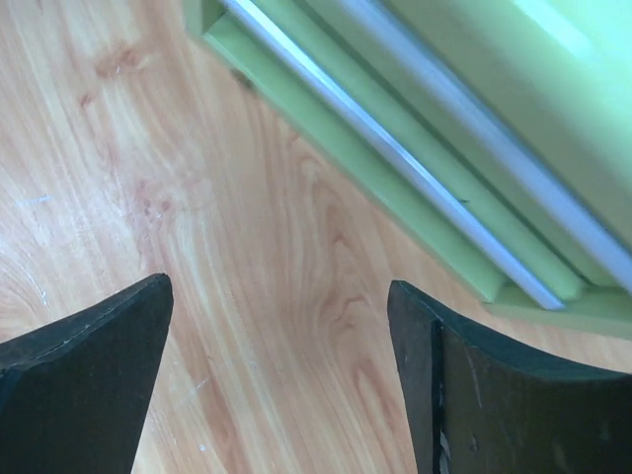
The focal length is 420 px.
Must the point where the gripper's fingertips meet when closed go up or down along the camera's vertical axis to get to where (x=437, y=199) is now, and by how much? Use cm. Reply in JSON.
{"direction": "up", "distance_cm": 3.6}

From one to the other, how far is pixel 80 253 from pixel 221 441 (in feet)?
0.458

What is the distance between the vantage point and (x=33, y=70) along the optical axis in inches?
9.35

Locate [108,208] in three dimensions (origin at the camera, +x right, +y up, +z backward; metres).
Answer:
(-0.123, 0.017, -0.243)

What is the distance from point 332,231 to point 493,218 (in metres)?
0.099

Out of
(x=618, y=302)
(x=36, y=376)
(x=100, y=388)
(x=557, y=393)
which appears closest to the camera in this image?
(x=557, y=393)

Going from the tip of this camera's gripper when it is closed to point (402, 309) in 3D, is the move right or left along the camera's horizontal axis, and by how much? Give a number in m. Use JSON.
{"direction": "right", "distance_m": 0.039}

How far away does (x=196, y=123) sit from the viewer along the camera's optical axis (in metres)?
0.258

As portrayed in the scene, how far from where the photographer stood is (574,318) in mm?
221

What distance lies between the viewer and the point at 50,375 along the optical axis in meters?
0.076

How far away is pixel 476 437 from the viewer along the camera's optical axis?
2.95 inches

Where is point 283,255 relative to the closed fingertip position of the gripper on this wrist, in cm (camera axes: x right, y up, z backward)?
(-0.7, 0.6, -11.8)

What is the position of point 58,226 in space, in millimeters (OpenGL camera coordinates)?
(-149, 6, -236)

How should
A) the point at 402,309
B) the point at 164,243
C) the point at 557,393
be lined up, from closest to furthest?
the point at 557,393 < the point at 402,309 < the point at 164,243

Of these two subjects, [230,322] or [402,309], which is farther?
[230,322]

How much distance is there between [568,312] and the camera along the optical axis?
22.3 centimetres

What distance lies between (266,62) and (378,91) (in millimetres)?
87

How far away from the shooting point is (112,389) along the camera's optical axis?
10.1cm

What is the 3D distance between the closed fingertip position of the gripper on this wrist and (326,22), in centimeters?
12.0

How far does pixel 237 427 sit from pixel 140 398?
15.1 centimetres

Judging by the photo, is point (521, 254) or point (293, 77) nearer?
point (521, 254)

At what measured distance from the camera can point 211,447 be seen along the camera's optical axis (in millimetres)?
250

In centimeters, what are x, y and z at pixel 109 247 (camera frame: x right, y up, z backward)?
(-12.2, -0.6, -24.2)

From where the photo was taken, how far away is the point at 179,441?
0.806 feet

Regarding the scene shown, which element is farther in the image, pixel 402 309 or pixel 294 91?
pixel 294 91

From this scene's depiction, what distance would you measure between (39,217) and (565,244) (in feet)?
0.906

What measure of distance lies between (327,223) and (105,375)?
19.0cm
